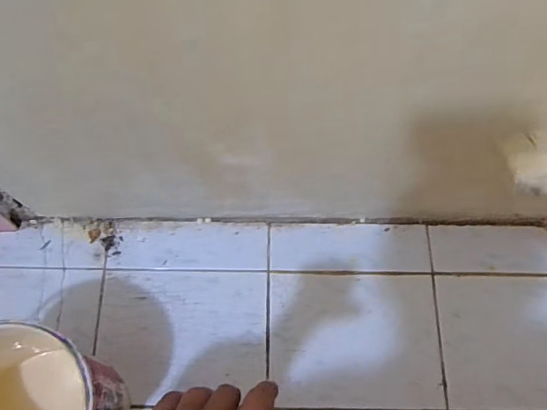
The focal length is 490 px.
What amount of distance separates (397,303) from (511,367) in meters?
0.180

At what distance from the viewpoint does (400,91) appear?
0.504 m

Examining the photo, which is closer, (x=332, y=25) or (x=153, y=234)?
(x=332, y=25)

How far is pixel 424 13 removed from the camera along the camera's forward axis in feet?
1.356

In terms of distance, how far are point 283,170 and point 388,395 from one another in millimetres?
344

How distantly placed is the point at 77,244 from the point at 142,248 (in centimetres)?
10.1

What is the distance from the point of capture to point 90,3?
402 millimetres

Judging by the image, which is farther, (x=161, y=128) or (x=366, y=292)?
(x=366, y=292)

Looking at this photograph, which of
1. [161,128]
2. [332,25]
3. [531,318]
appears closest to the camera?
[332,25]

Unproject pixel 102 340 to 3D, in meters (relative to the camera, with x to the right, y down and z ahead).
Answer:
(-0.249, 0.198, 0.694)

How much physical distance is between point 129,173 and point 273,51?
288 millimetres

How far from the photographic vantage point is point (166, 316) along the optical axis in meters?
0.709

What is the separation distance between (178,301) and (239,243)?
0.128 meters

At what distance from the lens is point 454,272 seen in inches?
29.03

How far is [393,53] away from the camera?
455mm

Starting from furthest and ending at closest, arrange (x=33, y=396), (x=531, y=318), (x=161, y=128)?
(x=531, y=318) > (x=33, y=396) > (x=161, y=128)

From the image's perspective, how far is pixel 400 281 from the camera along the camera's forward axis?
2.405 feet

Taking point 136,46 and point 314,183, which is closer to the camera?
point 136,46

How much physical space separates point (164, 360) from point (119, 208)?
235 mm

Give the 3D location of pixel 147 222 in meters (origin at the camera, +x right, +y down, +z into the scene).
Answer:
(-0.198, 0.029, 0.769)

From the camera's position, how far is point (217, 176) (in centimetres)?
65.0

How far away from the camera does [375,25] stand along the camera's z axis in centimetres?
42.5

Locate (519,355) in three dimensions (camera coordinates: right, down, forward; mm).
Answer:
(352, 217, 695)
